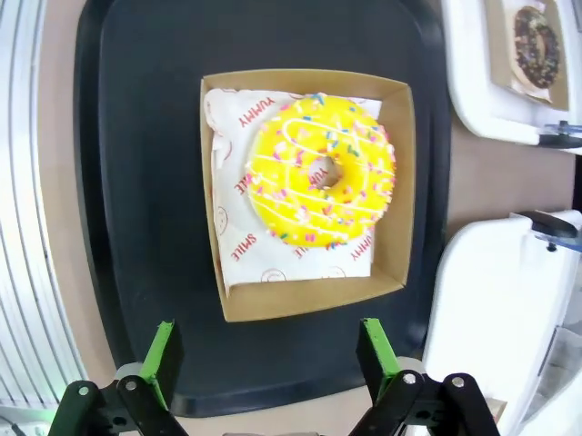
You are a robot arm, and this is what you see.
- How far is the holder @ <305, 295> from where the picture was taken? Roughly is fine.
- It's roughly 22 cm from the lens.
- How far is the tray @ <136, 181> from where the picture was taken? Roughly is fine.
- It's roughly 19 cm from the lens.
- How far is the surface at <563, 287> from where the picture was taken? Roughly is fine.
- It's roughly 36 cm from the lens.
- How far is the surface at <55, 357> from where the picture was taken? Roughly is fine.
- It's roughly 31 cm from the lens.
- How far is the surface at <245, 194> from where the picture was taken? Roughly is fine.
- It's roughly 21 cm from the lens.
